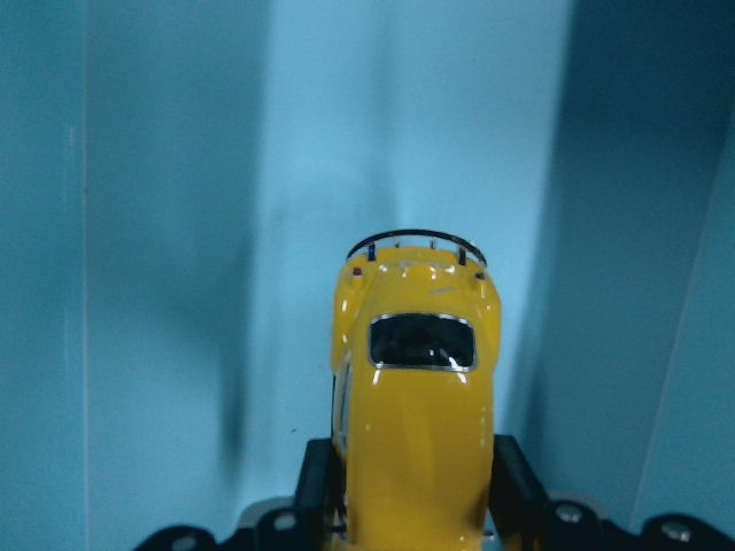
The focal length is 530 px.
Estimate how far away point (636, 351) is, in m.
0.204
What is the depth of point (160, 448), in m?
0.202
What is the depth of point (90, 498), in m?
0.204
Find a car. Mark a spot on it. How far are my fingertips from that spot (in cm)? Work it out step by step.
Where the fingertips would meet: pixel (409, 467), depth ≈ 16.0 cm
Car: pixel (417, 301), depth ≈ 14.1 cm
Forward = object depth - fingertip depth = 14.1 - 16.0 = -1.9 cm
Right of the fingertips ≈ 0.1 cm
Down from the fingertips ≈ -5.1 cm
Straight-line distance = √(forward² + right² + down²) = √((-1.9)² + 0.1² + (-5.1)²) = 5.4 cm
